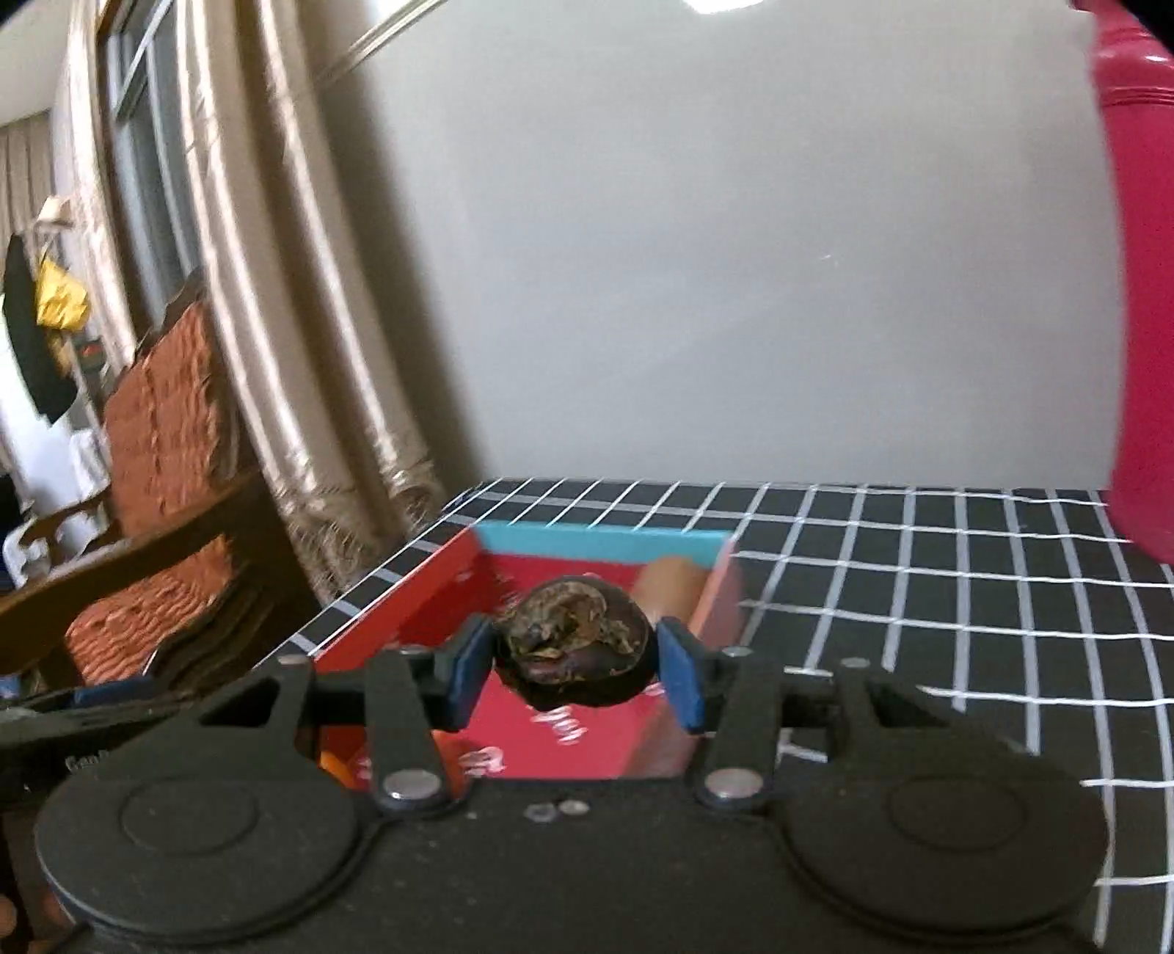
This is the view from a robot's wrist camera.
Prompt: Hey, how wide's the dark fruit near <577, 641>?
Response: Roughly 3.6 centimetres.

